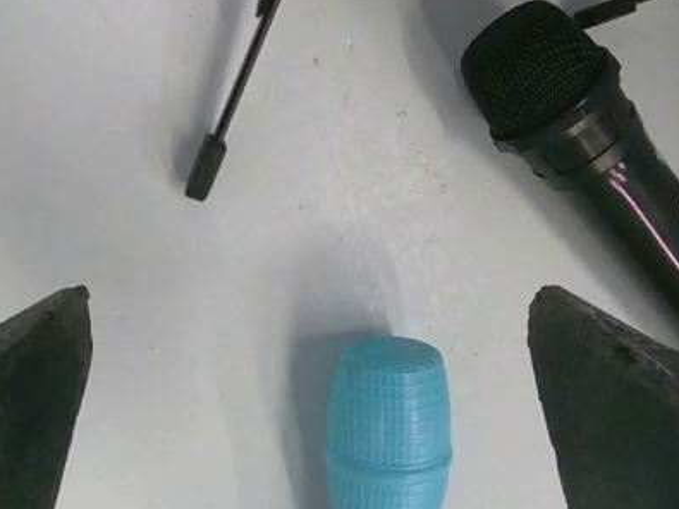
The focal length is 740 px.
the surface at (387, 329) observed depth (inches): 11.3
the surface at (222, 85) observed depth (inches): 10.0
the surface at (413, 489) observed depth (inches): 9.9
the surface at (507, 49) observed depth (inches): 9.7
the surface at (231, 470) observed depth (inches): 10.9
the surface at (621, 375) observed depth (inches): 4.2
